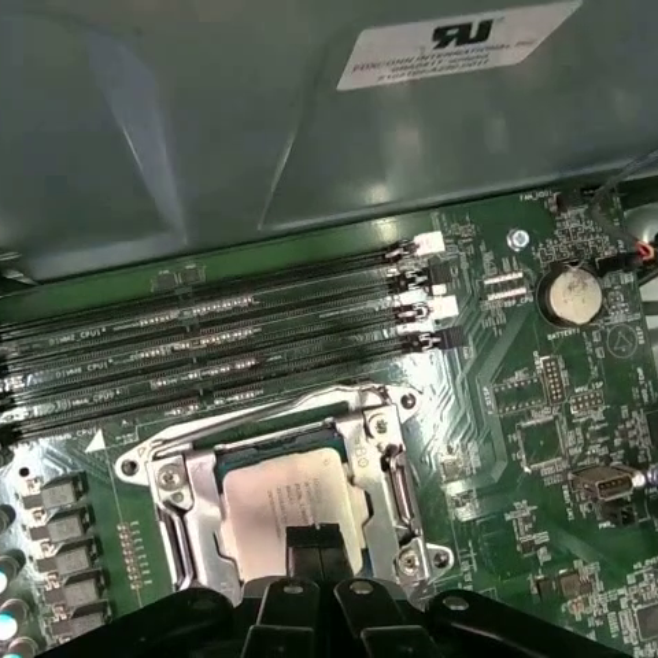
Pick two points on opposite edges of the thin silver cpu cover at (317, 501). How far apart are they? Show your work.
Actual size ~ 8.2 cm
Edges: (161, 533), (411, 483)
Size in pixels = sqrt((411 - 161)**2 + (533 - 483)**2) = 255 px
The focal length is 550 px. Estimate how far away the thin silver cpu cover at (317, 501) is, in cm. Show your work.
Distance from the camera = focal length * actual size / size in pixels = 550 * 8.2 / 255 = 17.7 cm
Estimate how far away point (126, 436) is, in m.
0.173
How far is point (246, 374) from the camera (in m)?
0.177
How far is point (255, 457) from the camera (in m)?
0.174
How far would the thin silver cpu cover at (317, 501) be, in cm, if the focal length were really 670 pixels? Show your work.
Distance from the camera = focal length * actual size / size in pixels = 670 * 8.2 / 255 = 21.5 cm
